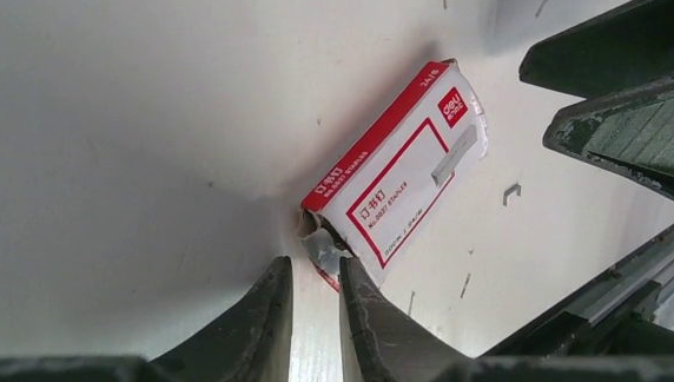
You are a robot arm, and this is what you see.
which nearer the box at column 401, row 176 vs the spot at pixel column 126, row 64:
spot at pixel column 126, row 64
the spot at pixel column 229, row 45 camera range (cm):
12.1
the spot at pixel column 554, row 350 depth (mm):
355
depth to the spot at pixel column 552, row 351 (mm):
352
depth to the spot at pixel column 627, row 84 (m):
0.191
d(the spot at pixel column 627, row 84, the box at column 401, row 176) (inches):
4.0
